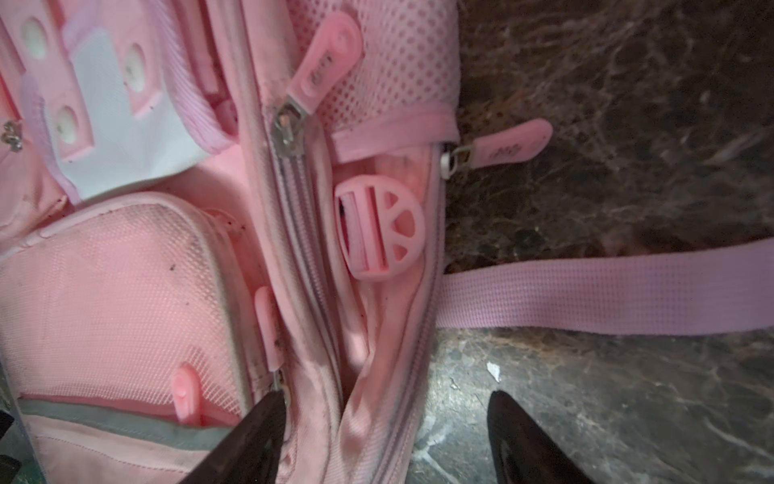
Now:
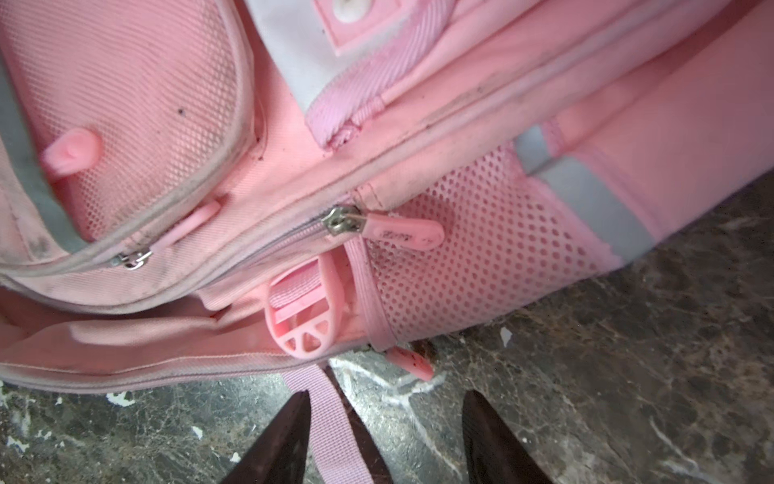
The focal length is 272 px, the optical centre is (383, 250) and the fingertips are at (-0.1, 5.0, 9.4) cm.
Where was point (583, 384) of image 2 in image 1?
[601, 399]
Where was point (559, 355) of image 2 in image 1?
[560, 375]
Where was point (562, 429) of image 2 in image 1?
[597, 452]
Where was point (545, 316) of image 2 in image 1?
[527, 339]
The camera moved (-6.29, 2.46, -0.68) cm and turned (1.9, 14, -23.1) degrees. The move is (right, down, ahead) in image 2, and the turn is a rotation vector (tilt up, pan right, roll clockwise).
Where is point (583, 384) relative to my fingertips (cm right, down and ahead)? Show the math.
Same point in image 1: (601, 399)
Lens distortion: small
With the camera's turn undone = (601, 399) rotated by (-1.9, -14, 23.1) degrees = (447, 447)
Shift in x = 447 − 583 = -136 px
Pixels from centre = 447 − 383 = 64 px
Depth = (focal length × move right − pixels from centre × move ahead) / shift = (272 × (-6.29) − 64 × (-0.68)) / (-136) = (-1710.88 − (-43.52)) / (-136) = -1667.36 / (-136) = 12.3 cm
Right of the camera ≈ 9.1 cm
Down from the camera ≈ 5.7 cm
Offset = (right, down, depth) − fingertips = (9.1, 5.7, 12.3) − (-0.1, 5.0, 9.4) = (9.2, 0.7, 2.9) cm
Between the fingers? no
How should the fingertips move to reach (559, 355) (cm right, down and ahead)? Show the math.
Same point in image 1: (560, 375)
Lens distortion: small
With the camera's turn undone = (560, 375) rotated by (-1.9, -14, 23.1) degrees = (424, 416)
Shift in x = 424 − 559 = -135 px
Pixels from centre = 424 − 383 = 41 px
Depth = (focal length × move right − pixels from centre × move ahead) / shift = (272 × (-6.29) − 41 × (-0.68)) / (-135) = (-1710.88 − (-27.88)) / (-135) = -1683 / (-135) = 12.5 cm
Right of the camera ≈ 8.2 cm
Down from the camera ≈ 4.5 cm
Offset = (right, down, depth) − fingertips = (8.2, 4.5, 12.5) − (-0.1, 5.0, 9.4) = (8.3, -0.5, 3.1) cm
Between the fingers? no
